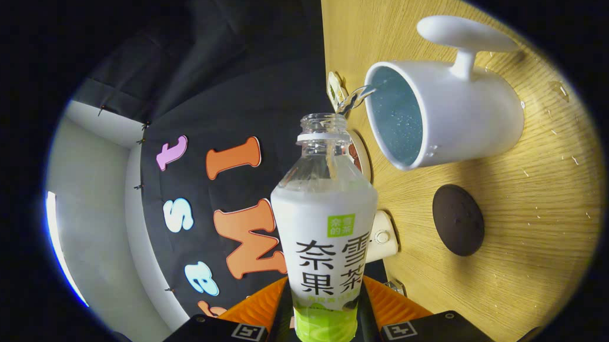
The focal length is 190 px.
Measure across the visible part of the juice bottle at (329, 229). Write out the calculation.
Real size ≈ 4.9 cm
Edge pixels: (280, 239), (373, 221)
Size in pixels = sqrt((373 - 280)^2 + (239 - 221)^2) = 95 px
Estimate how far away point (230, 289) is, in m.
0.665
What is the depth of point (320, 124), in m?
0.091
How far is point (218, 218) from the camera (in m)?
0.683
